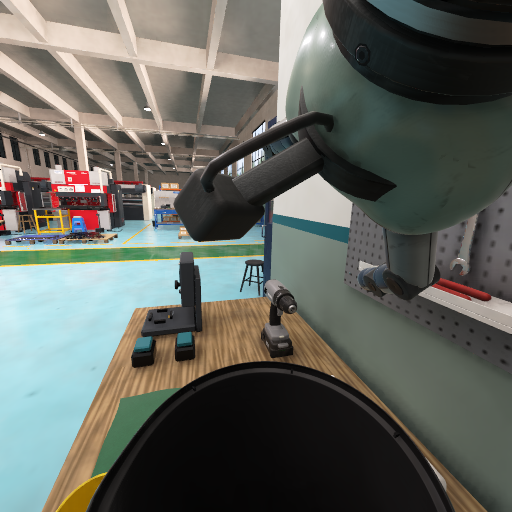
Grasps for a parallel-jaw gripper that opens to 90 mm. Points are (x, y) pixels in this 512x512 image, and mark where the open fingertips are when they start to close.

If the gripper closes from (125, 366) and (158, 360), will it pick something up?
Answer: No

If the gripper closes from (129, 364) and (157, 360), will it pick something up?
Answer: No

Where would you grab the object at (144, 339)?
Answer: [[130, 354], [160, 349]]

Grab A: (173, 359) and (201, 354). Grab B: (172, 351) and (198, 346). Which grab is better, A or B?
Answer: B

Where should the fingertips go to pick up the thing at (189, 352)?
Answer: [[172, 348], [198, 345]]

